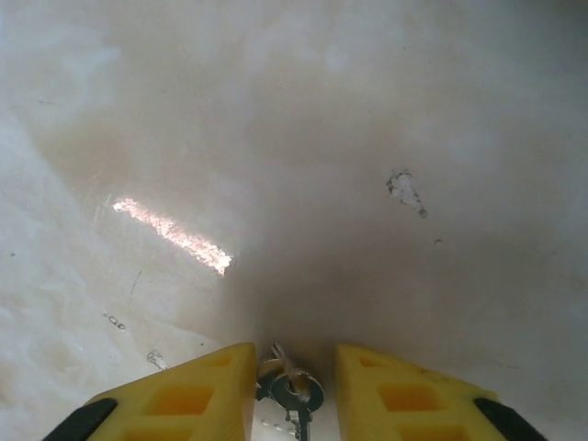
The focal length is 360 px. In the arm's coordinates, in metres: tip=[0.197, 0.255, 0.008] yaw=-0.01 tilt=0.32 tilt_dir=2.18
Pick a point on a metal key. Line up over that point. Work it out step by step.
Metal key: at (294, 395)
Spot straight below the gripper: (296, 360)
Gap right in the image ≈ 0.000 m
Gap up in the image ≈ -0.009 m
Image right, in the arm's axes = (cos(yaw), sin(yaw)) = (cos(-0.01), sin(-0.01)) = (1.000, -0.010)
Image up, in the arm's axes = (-sin(yaw), cos(yaw)) = (0.010, 1.000)
Move = gap right × image right + gap up × image up = 0.000 × (1.000, -0.010) + (-0.009) × (0.010, 1.000) = (0.000, -0.009) m
Goal = tip + move = (0.197, 0.255) + (0.000, -0.009) = (0.197, 0.246) m
Length of the move = √(0.000² + (-0.009)²) = 0.009 m
Lined up already (within 0.02 m)? 0.009 < 0.02, so yes
